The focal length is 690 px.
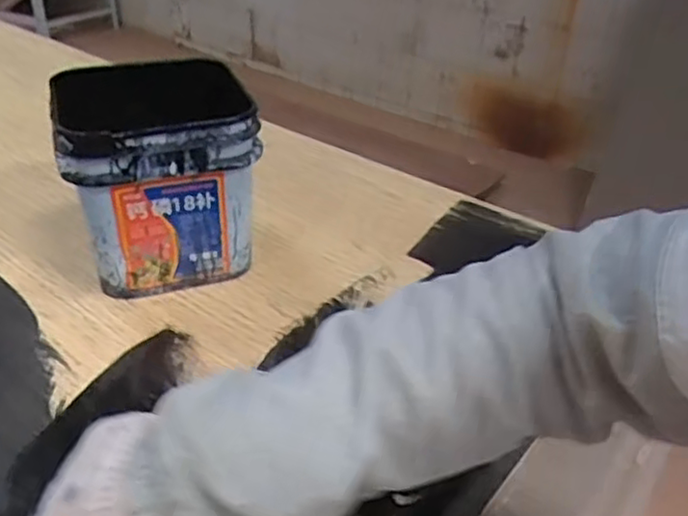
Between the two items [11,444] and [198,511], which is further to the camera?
[11,444]

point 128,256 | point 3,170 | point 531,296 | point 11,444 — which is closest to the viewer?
point 531,296

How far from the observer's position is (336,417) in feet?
1.214

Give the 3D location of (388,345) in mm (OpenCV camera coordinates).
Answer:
(24, 47, 372)

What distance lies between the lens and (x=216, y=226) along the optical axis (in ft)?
2.429

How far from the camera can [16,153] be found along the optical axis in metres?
1.015

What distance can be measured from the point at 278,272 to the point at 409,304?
0.434m

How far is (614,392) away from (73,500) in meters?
0.300

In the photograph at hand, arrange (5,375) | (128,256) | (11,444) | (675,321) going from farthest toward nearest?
(128,256) > (5,375) > (11,444) > (675,321)

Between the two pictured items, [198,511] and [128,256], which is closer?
[198,511]

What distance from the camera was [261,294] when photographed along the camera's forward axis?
773mm

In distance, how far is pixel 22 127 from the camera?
1074 mm

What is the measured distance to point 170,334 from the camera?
711 mm

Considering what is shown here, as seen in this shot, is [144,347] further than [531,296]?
Yes

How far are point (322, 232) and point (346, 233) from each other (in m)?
0.031

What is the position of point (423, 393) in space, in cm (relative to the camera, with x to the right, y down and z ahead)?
(4.3, 7.3, 37.1)

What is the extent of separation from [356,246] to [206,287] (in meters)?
0.195

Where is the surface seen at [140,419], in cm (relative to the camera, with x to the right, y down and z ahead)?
(-12.3, 9.7, 41.3)

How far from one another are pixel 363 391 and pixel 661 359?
14.9 centimetres

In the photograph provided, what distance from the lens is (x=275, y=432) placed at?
1.195ft

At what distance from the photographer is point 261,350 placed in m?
0.705

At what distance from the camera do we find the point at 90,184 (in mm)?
660
